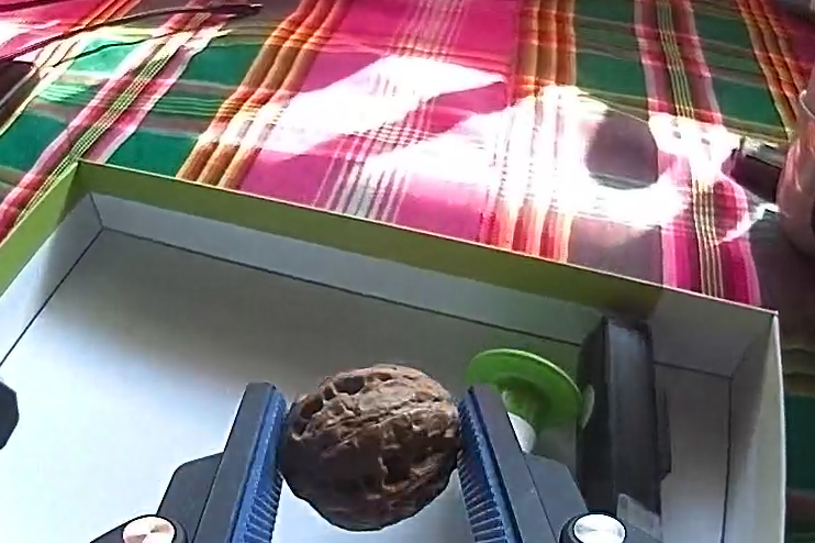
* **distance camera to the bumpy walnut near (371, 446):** 10.4 cm
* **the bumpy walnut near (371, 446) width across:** 3.0 cm
